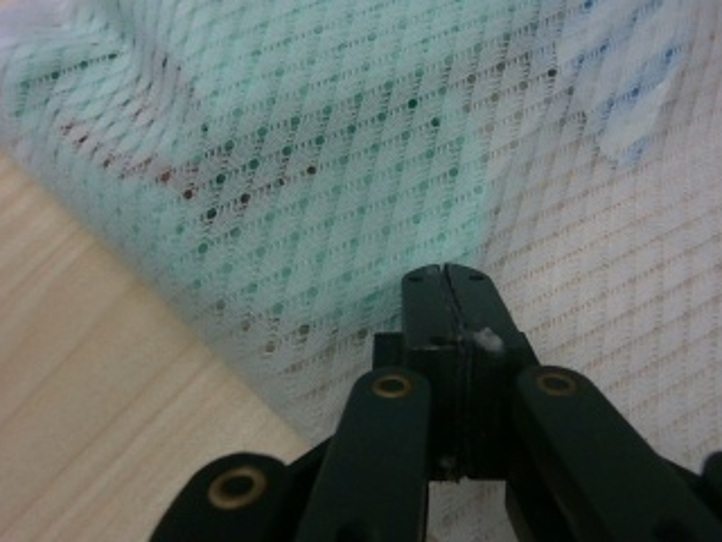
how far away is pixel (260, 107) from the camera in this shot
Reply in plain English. Roughly 0.147 meters from the viewpoint.
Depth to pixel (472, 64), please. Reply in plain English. Depth: 0.148 meters.
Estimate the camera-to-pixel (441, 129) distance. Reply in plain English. Somewhere near 0.147 meters.
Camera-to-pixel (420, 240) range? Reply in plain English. Maybe 0.140 meters.
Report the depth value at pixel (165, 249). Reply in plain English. Maybe 0.145 meters.
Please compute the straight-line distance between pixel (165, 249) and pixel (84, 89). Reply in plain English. 0.062 meters
